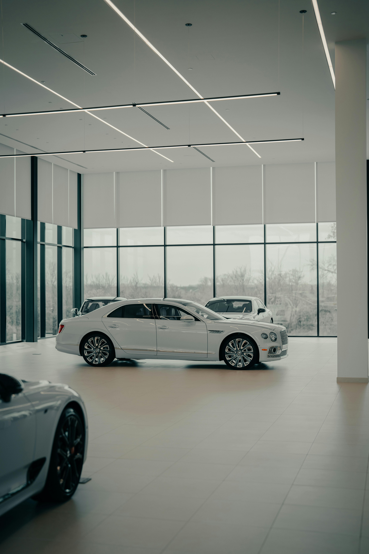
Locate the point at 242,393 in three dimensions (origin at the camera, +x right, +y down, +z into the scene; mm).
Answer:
(862, 1724, 7953)

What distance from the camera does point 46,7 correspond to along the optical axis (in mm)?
7590

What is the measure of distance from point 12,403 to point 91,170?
55.5 feet

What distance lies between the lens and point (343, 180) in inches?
360

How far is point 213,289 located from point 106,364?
861 centimetres

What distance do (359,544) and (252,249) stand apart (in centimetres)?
1585

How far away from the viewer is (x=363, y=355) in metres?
8.95

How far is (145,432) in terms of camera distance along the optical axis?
18.8 ft

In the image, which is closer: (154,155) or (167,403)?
(167,403)

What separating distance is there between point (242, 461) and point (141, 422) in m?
1.77

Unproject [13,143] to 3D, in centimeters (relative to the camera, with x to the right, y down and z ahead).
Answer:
(-483, -377, 1512)

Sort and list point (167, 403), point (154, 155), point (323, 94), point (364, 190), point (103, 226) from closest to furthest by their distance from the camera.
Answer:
point (167, 403) → point (364, 190) → point (323, 94) → point (154, 155) → point (103, 226)

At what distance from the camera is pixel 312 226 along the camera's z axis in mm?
18203

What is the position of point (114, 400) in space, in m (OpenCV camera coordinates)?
(-0.98, 1.72, 7.47)

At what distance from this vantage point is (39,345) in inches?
623

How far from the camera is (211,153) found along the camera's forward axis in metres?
16.4

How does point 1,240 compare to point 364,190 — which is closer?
point 364,190

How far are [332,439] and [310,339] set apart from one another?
12.4 meters

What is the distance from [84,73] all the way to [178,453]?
765 cm

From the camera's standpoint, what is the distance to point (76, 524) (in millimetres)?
3430

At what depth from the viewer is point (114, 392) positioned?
26.7ft

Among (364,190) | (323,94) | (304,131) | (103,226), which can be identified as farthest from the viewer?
(103,226)

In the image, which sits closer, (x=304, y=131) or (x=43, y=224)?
(x=304, y=131)
